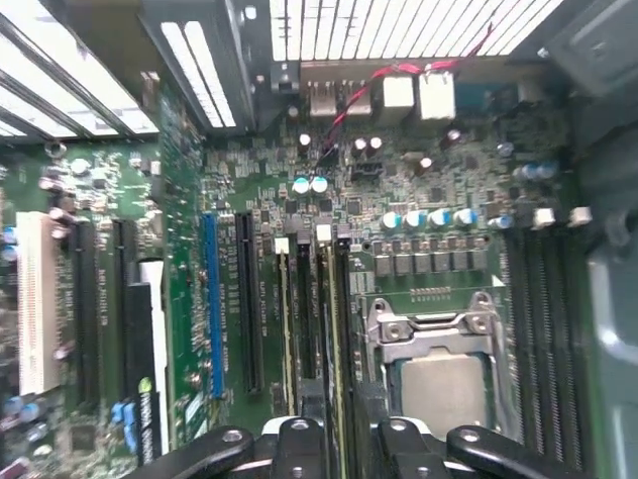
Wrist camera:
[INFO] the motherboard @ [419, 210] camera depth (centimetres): 21.7
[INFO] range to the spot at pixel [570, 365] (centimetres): 21.5
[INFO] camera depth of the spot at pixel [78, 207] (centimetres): 20.5
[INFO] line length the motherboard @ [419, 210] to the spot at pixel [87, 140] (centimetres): 17.9
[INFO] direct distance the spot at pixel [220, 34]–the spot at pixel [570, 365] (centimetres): 23.2
